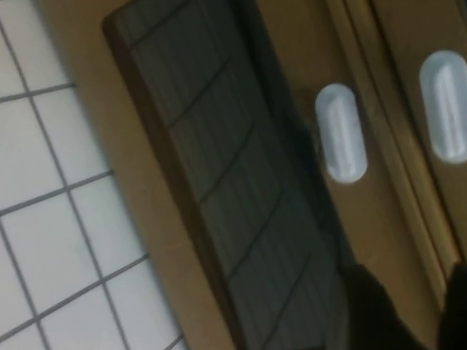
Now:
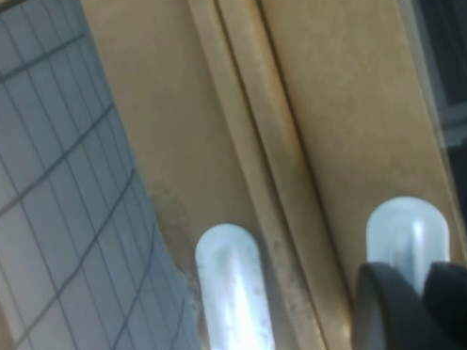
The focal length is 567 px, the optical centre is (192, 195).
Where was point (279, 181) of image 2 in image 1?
[365, 52]
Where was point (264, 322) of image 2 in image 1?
[360, 144]
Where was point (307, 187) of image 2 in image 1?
[383, 54]
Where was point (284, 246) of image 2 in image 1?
[370, 93]
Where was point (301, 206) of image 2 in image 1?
[380, 66]
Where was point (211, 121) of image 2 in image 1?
[320, 21]
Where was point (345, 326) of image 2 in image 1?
[410, 138]
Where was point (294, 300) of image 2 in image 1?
[378, 128]
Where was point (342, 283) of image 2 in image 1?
[408, 113]
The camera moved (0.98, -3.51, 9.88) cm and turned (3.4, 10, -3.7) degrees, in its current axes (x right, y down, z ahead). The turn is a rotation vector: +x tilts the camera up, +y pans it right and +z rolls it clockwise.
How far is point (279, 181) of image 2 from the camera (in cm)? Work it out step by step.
Match in image 1: (365, 52)
Lens distortion: small
Without the rotation = (365, 52) rotated by (-3.4, -10, 3.7) degrees = (267, 100)
Shift in y = 100 - 181 = -81 px
Pixels from centre = 100 - 195 = -95 px
Depth = (focal length * move down - pixels from centre * move ahead) / shift = (567 * (-3.51) - (-95) * 9.88) / (-81) = (-1990.17 - (-938.6)) / (-81) = -1051.57 / (-81) = 13.0 cm
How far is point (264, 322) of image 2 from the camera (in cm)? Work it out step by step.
Match in image 1: (360, 144)
Lens distortion: small
Without the rotation = (360, 144) rotated by (-3.4, -10, 3.7) degrees = (258, 186)
Shift in y = 186 - 322 = -136 px
Pixels from centre = 186 - 195 = -9 px
Depth = (focal length * move down - pixels from centre * move ahead) / shift = (567 * (-3.51) - (-9) * 9.88) / (-136) = (-1990.17 - (-88.92)) / (-136) = -1901.25 / (-136) = 14.0 cm
